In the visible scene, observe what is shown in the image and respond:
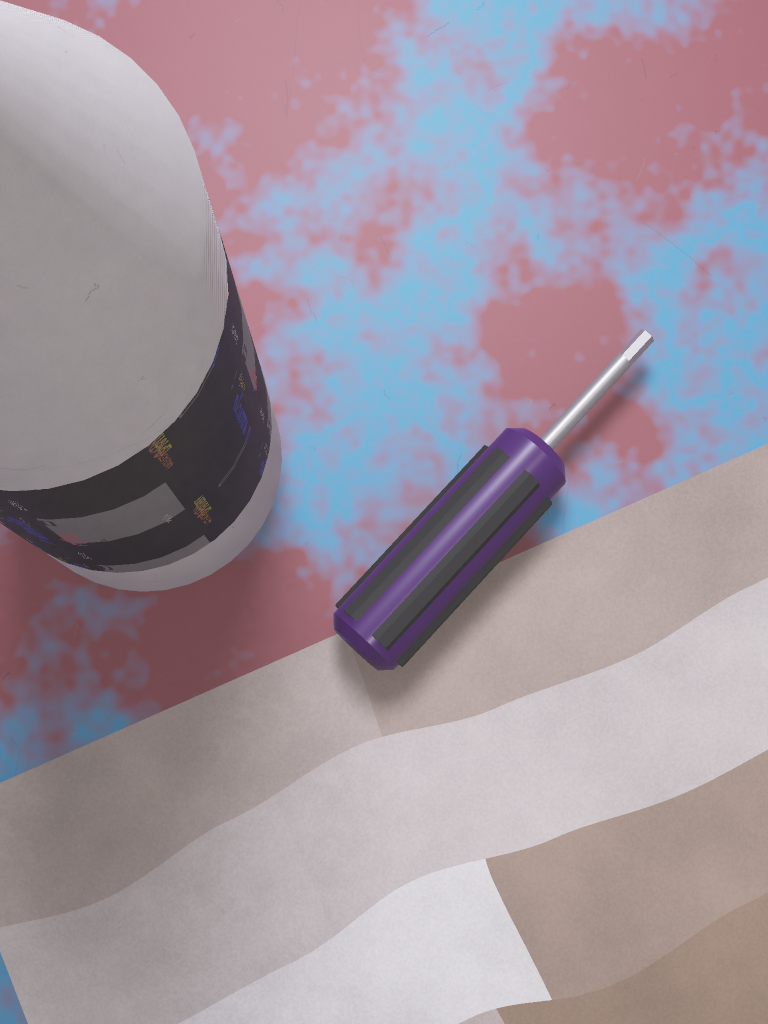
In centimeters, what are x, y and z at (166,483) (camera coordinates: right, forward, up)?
(-4.4, 31.1, 0.6)

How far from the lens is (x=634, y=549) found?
16.87 inches

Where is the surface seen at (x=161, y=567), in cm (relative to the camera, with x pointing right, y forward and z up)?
(-5.7, 39.0, -1.4)

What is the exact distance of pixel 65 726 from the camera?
0.420 m

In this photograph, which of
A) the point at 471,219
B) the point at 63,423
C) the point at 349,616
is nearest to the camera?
the point at 63,423

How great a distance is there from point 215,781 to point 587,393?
147 mm

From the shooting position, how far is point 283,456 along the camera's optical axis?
433 mm

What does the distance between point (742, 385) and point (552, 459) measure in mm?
67

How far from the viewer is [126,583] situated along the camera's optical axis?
410 millimetres

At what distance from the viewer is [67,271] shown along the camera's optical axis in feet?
0.730

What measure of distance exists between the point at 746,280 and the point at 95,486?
23.1 centimetres

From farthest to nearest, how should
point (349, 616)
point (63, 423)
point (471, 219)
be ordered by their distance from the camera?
point (471, 219) → point (349, 616) → point (63, 423)

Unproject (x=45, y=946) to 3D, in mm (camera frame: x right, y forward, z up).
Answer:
(-91, 410, -116)

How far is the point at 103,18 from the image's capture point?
45.7 centimetres

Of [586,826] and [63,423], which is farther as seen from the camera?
[586,826]

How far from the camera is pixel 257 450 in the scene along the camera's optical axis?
1.217 feet

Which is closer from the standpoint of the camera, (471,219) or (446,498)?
(446,498)

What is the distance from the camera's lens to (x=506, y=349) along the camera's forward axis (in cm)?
43.9

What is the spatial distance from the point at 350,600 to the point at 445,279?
101 millimetres

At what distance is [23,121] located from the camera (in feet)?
0.676

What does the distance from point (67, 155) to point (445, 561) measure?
0.208 meters

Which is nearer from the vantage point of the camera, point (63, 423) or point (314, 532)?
point (63, 423)
